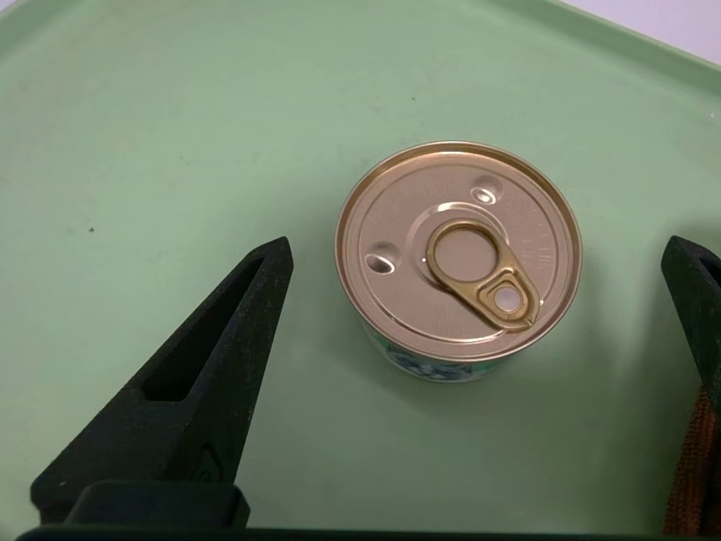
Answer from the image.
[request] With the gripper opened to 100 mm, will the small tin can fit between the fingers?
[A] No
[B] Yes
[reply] B
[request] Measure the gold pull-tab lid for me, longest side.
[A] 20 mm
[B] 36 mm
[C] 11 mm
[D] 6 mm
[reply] B
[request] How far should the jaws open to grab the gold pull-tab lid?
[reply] 20 mm.
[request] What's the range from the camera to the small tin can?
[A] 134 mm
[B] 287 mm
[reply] A
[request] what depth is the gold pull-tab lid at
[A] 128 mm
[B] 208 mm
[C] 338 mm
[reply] A
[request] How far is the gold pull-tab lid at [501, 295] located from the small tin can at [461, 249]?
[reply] 17 mm.
